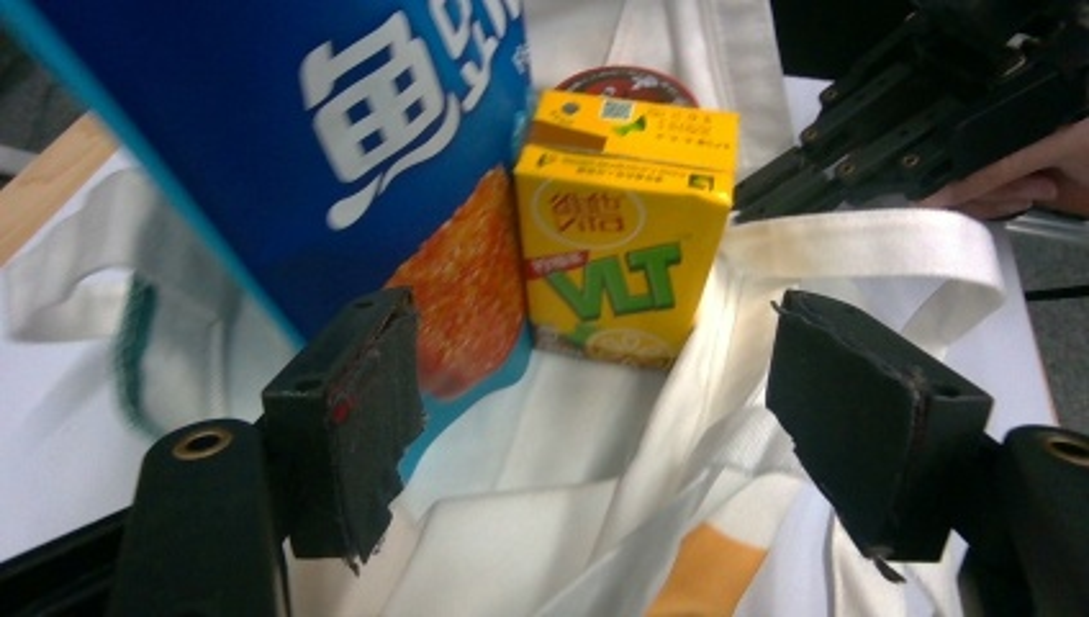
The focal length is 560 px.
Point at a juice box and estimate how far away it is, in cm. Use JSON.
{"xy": [622, 242], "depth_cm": 18.0}
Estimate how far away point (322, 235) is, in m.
0.122
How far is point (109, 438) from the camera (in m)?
0.237
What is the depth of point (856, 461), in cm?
7.8
